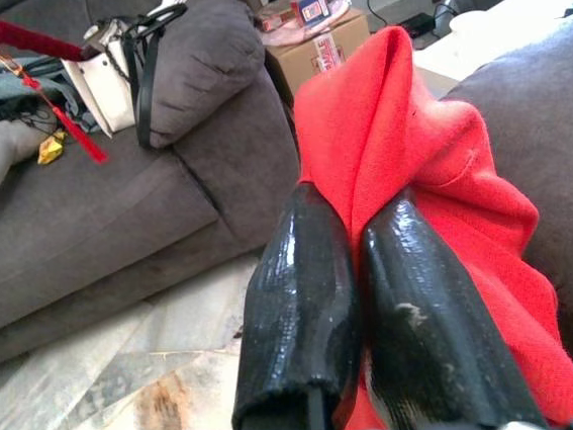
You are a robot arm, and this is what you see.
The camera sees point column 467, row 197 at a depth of 10.1 centimeters.
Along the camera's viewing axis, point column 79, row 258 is 84.4 centimeters out.
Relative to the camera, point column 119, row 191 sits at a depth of 79.4 centimeters.
